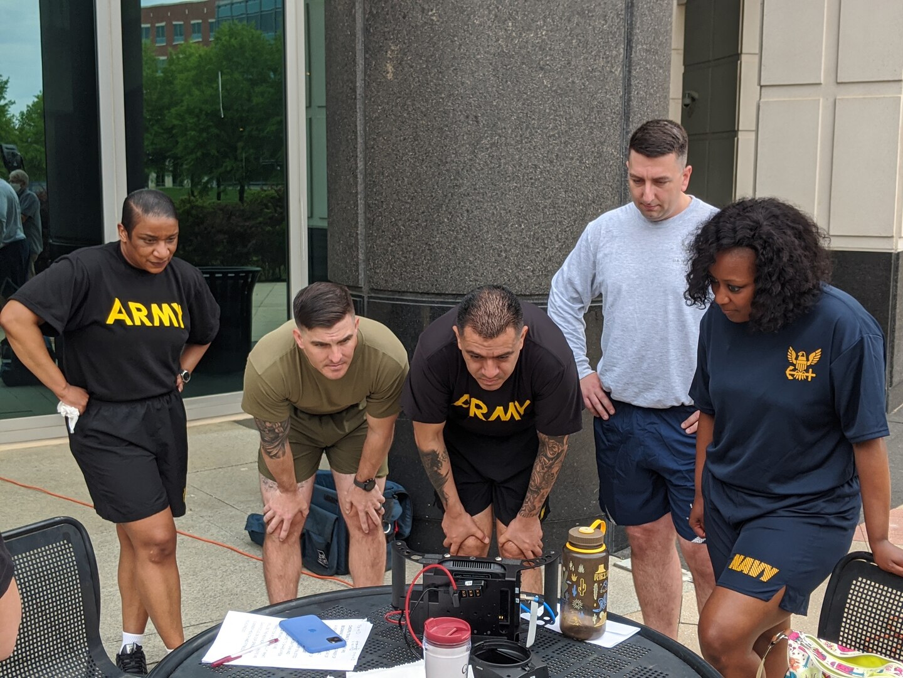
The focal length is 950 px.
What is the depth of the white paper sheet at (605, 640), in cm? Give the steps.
Edge pixels: (520, 615), (629, 637)
True size parallel to the image plane ≈ 29.6 cm
Size in the image = sqrt((629 - 520)^2 + (637 - 615)^2) = 111 px
Depth = focal length * true size / size in the image = 950 * 29.6 / 111 = 253.3 cm
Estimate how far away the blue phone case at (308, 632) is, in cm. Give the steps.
Edge pixels: (279, 623), (345, 645)
True size parallel to the image plane ≈ 18.0 cm
Size in the image = sqrt((345 - 279)^2 + (645 - 623)^2) = 70 px
Depth = focal length * true size / size in the image = 950 * 18.0 / 70 = 244.3 cm
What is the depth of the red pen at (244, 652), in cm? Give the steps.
Edge pixels: (211, 666), (278, 639)
True size parallel to the image plane ≈ 17.9 cm
Size in the image = sqrt((278 - 211)^2 + (666 - 639)^2) = 72 px
Depth = focal length * true size / size in the image = 950 * 17.9 / 72 = 236.2 cm
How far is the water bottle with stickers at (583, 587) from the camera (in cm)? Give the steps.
Edge pixels: (595, 520), (590, 640)
True size parallel to the image plane ≈ 31.5 cm
Size in the image = sqrt((595 - 590)^2 + (640 - 520)^2) = 120 px
Depth = focal length * true size / size in the image = 950 * 31.5 / 120 = 249.4 cm
